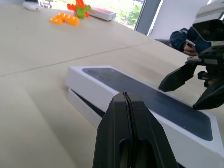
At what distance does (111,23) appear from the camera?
59.6 centimetres

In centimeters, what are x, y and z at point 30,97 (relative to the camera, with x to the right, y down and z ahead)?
(-9.1, 1.4, 15.1)

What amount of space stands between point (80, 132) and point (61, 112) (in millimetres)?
31

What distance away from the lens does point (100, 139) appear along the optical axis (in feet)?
0.204

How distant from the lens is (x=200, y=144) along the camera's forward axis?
0.102m

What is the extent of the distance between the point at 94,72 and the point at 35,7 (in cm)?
39.7

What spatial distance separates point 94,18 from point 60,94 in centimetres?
49.1

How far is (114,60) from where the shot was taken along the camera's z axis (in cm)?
29.5

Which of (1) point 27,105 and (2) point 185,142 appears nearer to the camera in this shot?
(2) point 185,142

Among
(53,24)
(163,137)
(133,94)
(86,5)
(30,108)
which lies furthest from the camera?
(86,5)

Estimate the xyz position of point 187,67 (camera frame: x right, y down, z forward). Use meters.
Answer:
(0.116, -0.027, 0.211)

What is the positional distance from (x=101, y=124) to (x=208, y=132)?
0.107 metres

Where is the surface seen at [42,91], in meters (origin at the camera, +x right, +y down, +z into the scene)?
(-0.084, 0.007, 0.165)

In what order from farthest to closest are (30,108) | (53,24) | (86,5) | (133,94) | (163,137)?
(86,5) → (53,24) → (30,108) → (133,94) → (163,137)

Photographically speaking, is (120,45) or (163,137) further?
(120,45)

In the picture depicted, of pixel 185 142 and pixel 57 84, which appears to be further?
pixel 57 84

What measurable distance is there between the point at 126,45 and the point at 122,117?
0.373 meters

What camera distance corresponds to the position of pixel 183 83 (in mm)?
218

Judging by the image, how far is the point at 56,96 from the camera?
16.4 centimetres

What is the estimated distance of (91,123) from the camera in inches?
5.89

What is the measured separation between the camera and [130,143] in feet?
0.191

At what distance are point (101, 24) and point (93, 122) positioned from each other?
18.80 inches

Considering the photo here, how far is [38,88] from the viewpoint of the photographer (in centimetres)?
16.6
